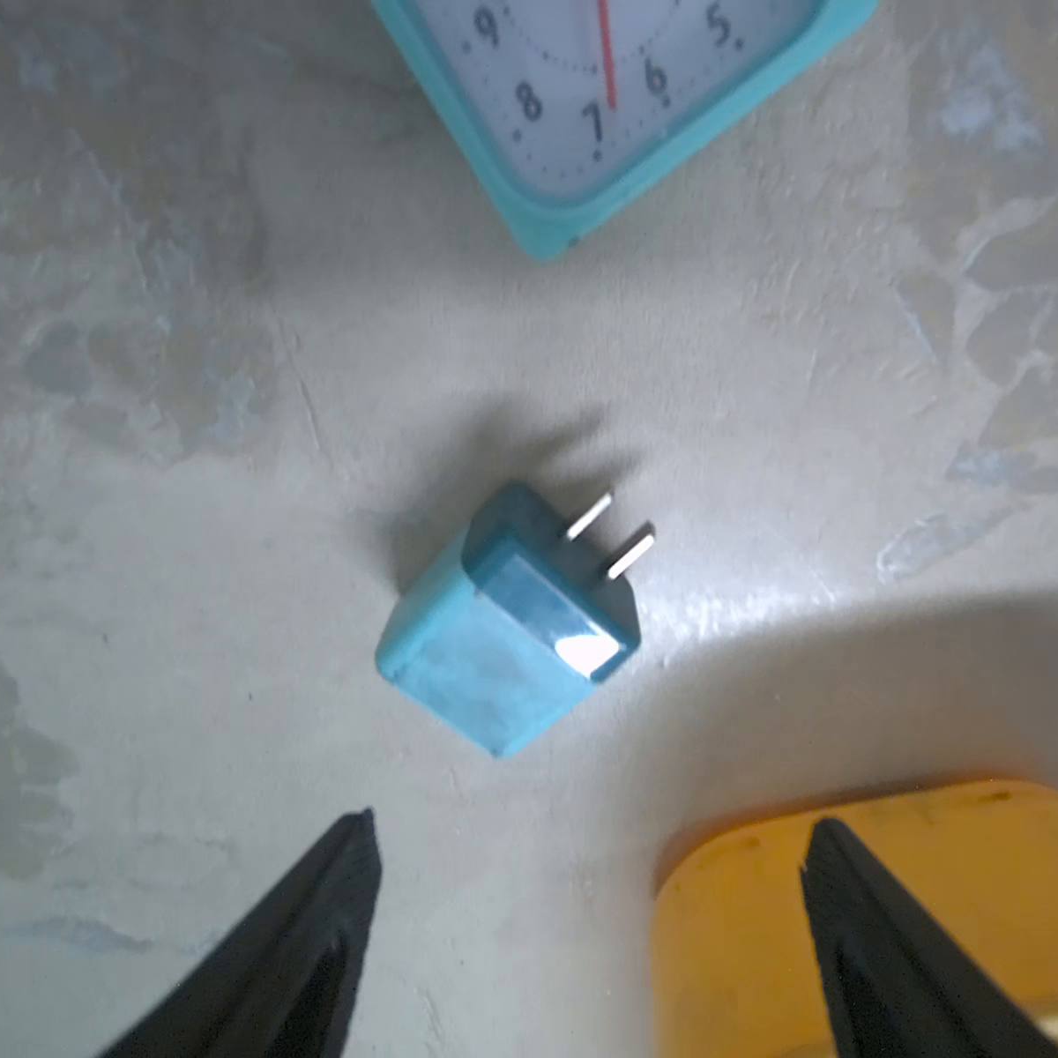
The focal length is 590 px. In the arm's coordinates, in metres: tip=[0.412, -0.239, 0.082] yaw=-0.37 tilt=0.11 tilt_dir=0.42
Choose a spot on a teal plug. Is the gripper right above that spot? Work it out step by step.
Teal plug: at (510, 629)
Where the gripper would land: (593, 709)
Error right in the image ≈ -0.016 m
Error up in the image ≈ 0.019 m
Image right, in the arm's axes = (cos(yaw), sin(yaw)) = (cos(-0.37), sin(-0.37)) = (0.932, -0.362)
Image up, in the arm's axes = (-sin(yaw), cos(yaw)) = (0.362, 0.932)
Move = error right × image right + error up × image up = -0.016 × (0.932, -0.362) + 0.019 × (0.362, 0.932) = (-0.008, 0.024) m
New position = tip + move = (0.412, -0.239) + (-0.008, 0.024) = (0.404, -0.215) m
Length of the move = √((-0.008)² + 0.024²) = 0.025 m
Lined up (within 0.02 m)? 0.025 ≥ 0.02, so no
